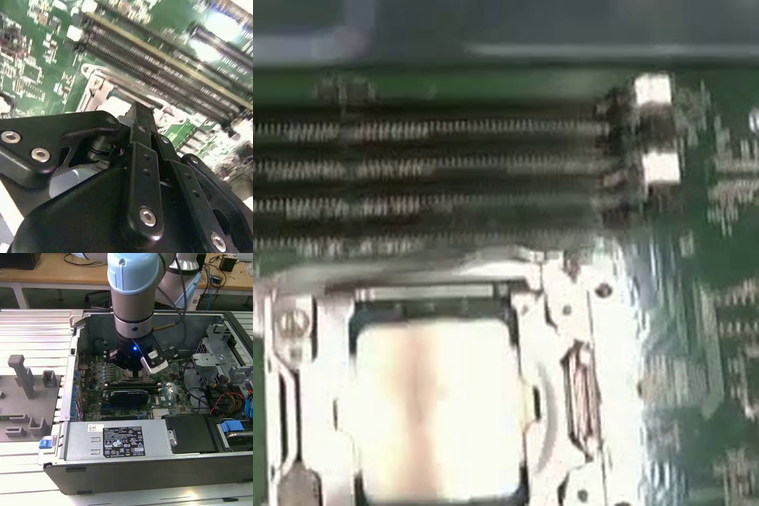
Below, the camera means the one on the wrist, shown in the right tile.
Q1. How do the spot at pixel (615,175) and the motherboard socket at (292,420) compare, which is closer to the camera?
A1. motherboard socket at (292,420)

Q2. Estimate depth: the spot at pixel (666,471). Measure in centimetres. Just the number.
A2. 21.1

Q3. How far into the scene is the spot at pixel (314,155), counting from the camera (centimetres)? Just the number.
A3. 20.0

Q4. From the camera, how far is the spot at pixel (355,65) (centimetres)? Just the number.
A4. 20.7

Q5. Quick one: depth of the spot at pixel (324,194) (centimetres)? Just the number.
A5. 19.9

